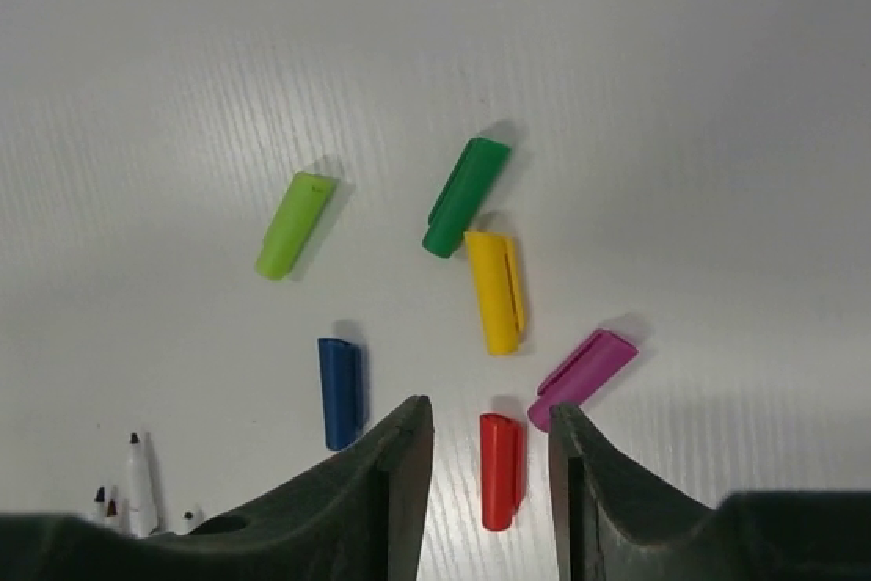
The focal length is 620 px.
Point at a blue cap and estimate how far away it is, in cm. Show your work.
Position in the image: (339, 355)
Edges: (323, 394), (363, 392)
Span in pixels = √((363 - 323)² + (394 - 392)²) = 40 px
Real span ≈ 1.4 cm
Distance = focal length × real span / span in pixels = 620 × 1.4 / 40 = 21.7 cm
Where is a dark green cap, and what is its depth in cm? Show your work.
Position in the image: (482, 159)
Edges: (433, 253), (492, 142)
Span in pixels = √((492 - 433)² + (253 - 142)²) = 126 px
Real span ≈ 4.0 cm
Distance = focal length × real span / span in pixels = 620 × 4.0 / 126 = 19.7 cm
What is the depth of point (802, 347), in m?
0.19
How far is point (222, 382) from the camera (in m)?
0.24
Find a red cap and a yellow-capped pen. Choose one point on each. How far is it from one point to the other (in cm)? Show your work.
Red cap: pixel (504, 440), depth ≈ 21.0 cm
Yellow-capped pen: pixel (490, 252), depth ≈ 19.7 cm
Offset across the image ≈ 6.2 cm
Depth offset = 21.0 - 19.7 = 1.3 cm
Straight-line distance = √(offset across the image² + depth offset²) = √(6.2² + 1.3²) = 6.3 cm
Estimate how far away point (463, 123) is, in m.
0.20
